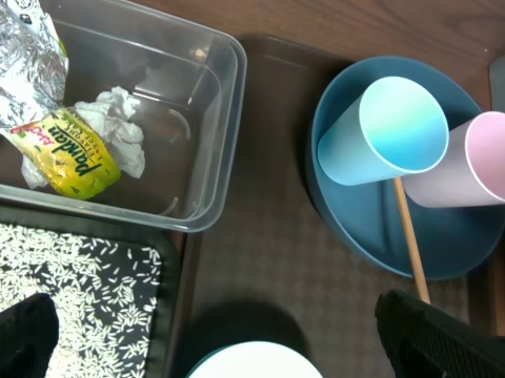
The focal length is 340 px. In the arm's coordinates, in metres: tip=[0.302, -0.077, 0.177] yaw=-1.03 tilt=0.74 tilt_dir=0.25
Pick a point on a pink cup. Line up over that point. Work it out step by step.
Pink cup: pixel (489, 171)
Spot straight below the gripper: (153, 287)
Gap right in the picture: about 0.276 m
Gap up in the picture: about 0.098 m
Picture right, in the arm's axes = (cos(yaw), sin(yaw)) = (cos(-1.03), sin(-1.03)) = (0.515, -0.857)
Picture up, in the arm's axes = (-sin(yaw), cos(yaw)) = (0.857, 0.515)
Move = gap right * picture right + gap up * picture up = 0.276 * (0.515, -0.857) + 0.098 * (0.857, 0.515) = (0.226, -0.186) m
Target = tip + move = (0.302, -0.077) + (0.226, -0.186) = (0.528, -0.263) m
Length of the move = sqrt(0.226^2 + (-0.186)^2) = 0.293 m
Lined up to begin with (within 0.02 m)? 0.293 >= 0.02, so no
